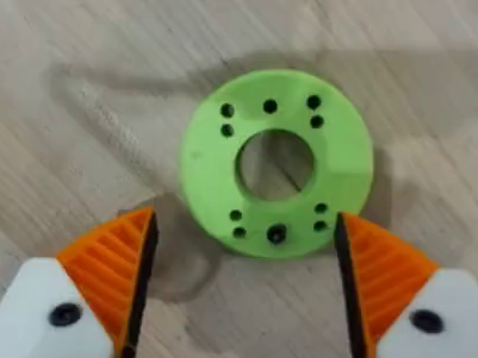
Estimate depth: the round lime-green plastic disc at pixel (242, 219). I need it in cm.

About 21.5 cm.

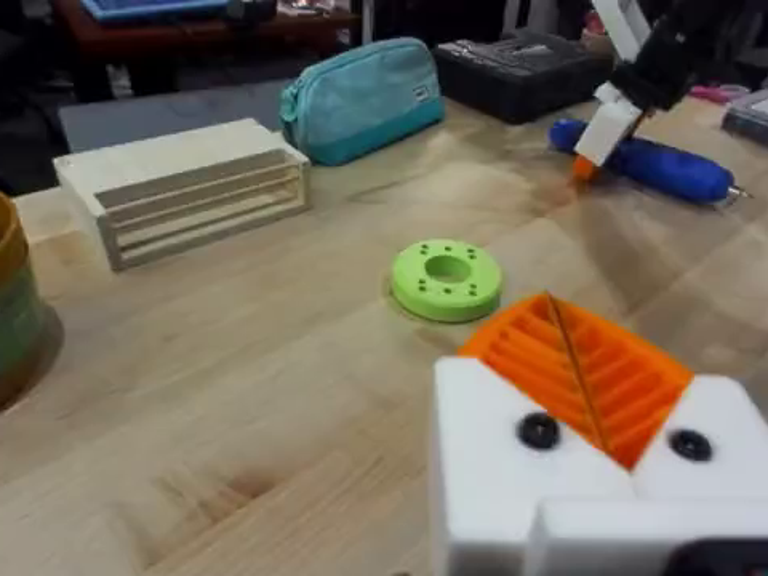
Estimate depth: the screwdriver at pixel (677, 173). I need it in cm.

About 60.6 cm.

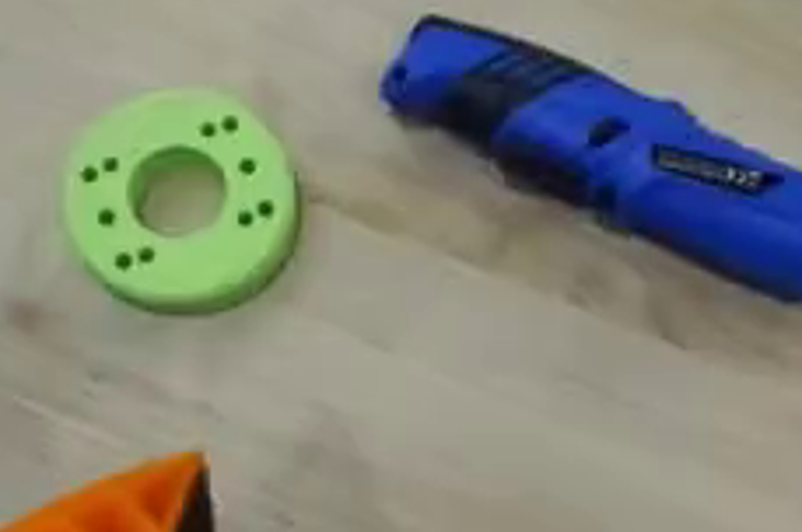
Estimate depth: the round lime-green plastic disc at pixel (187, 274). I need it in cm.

About 48.9 cm.

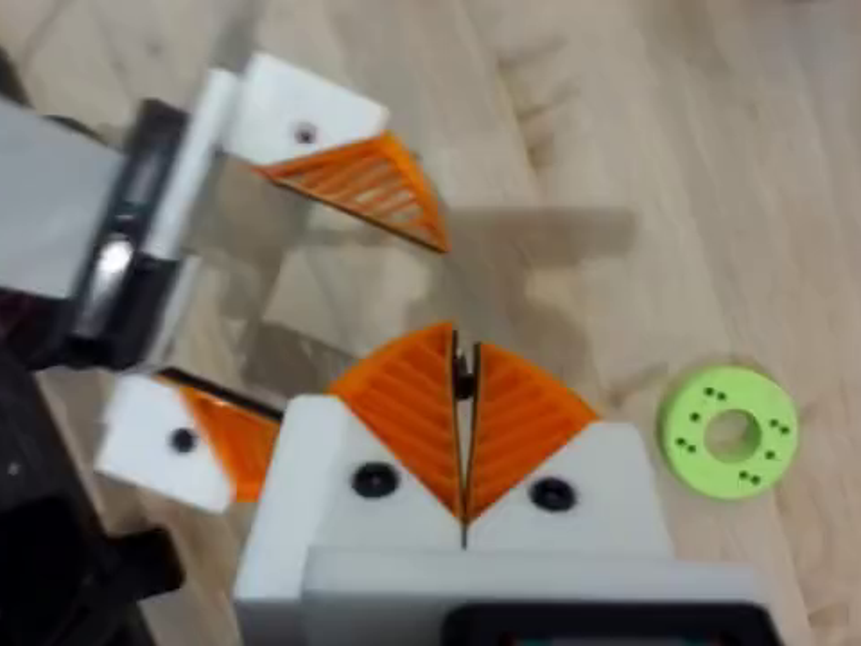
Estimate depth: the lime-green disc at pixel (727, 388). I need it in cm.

About 42.6 cm.

